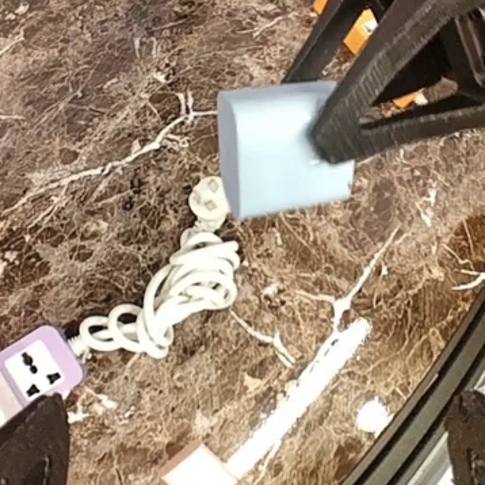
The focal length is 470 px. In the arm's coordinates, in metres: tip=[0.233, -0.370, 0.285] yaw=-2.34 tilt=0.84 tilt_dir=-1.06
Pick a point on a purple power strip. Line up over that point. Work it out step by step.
Purple power strip: pixel (45, 340)
Going straight down, the gripper lands at: (159, 375)
Offset right in the picture: about -0.086 m
Offset up in the picture: about 0.021 m
Picture right, in the arm's axes = (cos(yaw), sin(yaw)) = (cos(-2.34), sin(-2.34)) = (-0.696, -0.718)
Picture up, in the arm's axes = (-sin(yaw), cos(yaw)) = (0.718, -0.696)
Move = offset right * picture right + offset up * picture up = -0.086 * (-0.696, -0.718) + 0.021 * (0.718, -0.696) = (0.075, 0.047) m
New position = tip + move = (0.233, -0.370) + (0.075, 0.047) = (0.308, -0.323) m
Length of the move = sqrt(0.075^2 + 0.047^2) = 0.089 m
Lined up already (within 0.02 m)? 0.089 >= 0.02, so no
